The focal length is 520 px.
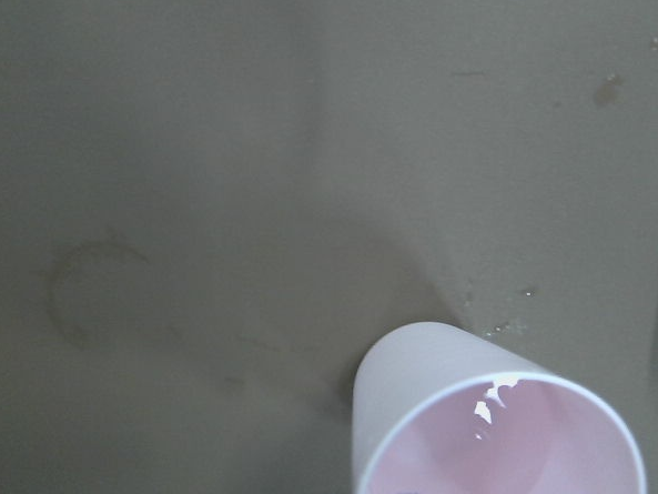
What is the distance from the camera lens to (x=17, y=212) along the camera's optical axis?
0.623ft

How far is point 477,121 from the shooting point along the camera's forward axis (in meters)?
0.20

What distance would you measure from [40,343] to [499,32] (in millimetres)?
211

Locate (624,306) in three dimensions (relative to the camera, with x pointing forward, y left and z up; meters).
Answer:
(0.214, -0.123, -0.025)

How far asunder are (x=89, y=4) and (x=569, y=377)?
0.774ft

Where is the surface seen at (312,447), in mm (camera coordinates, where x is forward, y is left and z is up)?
(211, 7, -82)

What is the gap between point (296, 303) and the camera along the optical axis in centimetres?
20.3

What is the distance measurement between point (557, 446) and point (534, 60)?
15.1 cm

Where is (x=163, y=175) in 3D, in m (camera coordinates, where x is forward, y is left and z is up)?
(0.192, 0.061, 0.026)

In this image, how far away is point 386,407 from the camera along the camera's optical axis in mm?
156

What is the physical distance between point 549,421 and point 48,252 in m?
0.20

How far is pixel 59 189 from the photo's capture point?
19.0 centimetres

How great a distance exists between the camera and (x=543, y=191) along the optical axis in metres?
0.20

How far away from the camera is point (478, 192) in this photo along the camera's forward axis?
0.20m

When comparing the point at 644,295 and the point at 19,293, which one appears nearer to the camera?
the point at 19,293

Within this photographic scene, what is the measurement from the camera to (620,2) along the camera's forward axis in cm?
19.7

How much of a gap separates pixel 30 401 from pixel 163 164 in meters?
0.10

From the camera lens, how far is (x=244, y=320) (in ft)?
0.66

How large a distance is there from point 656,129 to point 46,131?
0.23 m

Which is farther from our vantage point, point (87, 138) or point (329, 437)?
point (329, 437)

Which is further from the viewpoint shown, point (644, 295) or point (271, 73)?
point (644, 295)
